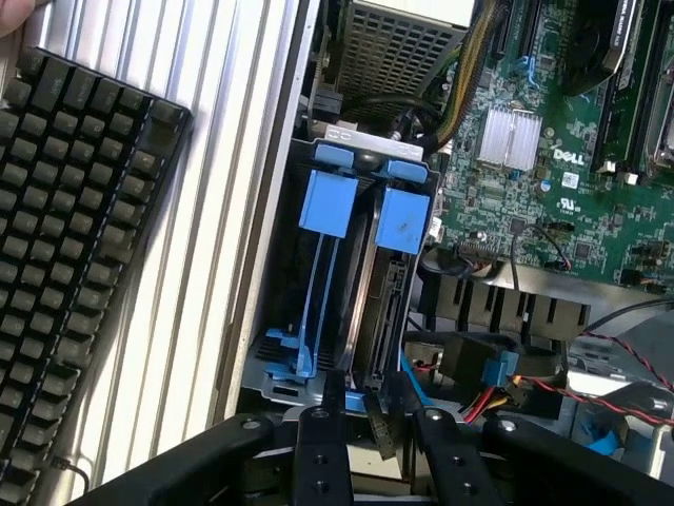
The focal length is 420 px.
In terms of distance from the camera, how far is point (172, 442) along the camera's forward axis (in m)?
0.342

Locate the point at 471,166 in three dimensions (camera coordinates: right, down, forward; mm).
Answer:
(107, -73, 328)

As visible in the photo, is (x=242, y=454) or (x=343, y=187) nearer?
(x=242, y=454)

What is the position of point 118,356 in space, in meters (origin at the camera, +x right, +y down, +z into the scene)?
(-0.178, 0.081, 0.337)

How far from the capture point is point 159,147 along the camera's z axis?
12.14 inches

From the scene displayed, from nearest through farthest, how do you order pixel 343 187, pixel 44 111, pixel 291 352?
pixel 343 187 < pixel 291 352 < pixel 44 111

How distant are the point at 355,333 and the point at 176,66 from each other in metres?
0.273

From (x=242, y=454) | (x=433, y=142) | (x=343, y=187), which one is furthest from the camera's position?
(x=433, y=142)

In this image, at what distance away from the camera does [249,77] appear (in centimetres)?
33.6

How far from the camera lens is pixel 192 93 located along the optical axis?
1.094ft

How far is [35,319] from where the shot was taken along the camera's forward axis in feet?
0.971

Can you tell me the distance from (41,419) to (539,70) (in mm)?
468

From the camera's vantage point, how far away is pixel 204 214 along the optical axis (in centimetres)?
33.5

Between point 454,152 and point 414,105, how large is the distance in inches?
3.87

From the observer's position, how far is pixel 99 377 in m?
0.335

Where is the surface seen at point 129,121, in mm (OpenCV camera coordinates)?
(-149, -97, 295)

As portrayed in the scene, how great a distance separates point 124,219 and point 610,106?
15.15 inches

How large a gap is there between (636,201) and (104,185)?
417 mm

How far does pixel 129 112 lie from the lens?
0.301 metres

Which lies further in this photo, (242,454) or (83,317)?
(83,317)

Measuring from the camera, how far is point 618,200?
1.106 ft

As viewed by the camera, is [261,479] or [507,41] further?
[507,41]

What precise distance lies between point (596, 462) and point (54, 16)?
1.423 feet
